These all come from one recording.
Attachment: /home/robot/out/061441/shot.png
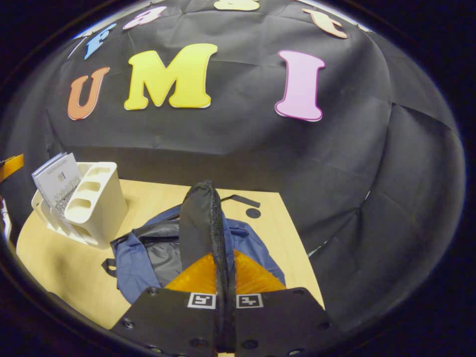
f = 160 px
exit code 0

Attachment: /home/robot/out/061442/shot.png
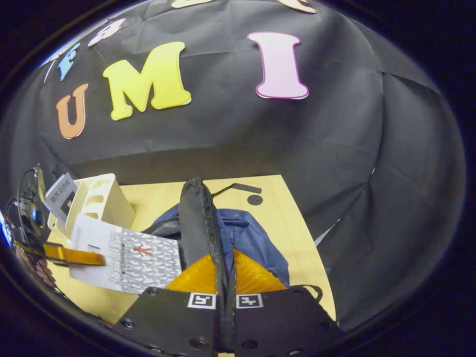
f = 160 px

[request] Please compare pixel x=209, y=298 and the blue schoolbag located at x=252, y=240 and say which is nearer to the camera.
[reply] pixel x=209, y=298
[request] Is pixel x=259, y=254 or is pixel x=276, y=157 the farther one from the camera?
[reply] pixel x=276, y=157
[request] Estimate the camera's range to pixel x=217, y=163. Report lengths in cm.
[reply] 65.4 centimetres
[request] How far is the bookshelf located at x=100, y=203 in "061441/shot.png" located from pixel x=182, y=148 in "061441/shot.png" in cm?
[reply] 37.4 centimetres
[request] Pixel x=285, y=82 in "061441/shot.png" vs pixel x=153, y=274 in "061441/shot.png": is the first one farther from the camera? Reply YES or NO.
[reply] YES
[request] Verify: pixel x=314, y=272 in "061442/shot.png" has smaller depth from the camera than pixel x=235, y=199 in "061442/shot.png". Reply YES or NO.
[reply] YES
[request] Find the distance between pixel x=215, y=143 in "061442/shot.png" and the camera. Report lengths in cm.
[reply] 59.0 centimetres
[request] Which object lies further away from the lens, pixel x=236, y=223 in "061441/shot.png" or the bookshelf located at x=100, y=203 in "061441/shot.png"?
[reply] pixel x=236, y=223 in "061441/shot.png"
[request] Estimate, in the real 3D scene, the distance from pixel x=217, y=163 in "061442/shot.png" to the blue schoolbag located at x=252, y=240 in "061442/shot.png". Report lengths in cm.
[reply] 38.0 centimetres
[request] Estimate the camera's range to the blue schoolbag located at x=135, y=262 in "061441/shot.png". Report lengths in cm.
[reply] 29.4 centimetres
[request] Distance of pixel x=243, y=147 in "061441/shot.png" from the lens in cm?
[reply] 59.2 centimetres
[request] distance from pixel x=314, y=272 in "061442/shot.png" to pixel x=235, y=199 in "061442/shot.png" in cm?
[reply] 39.3 centimetres
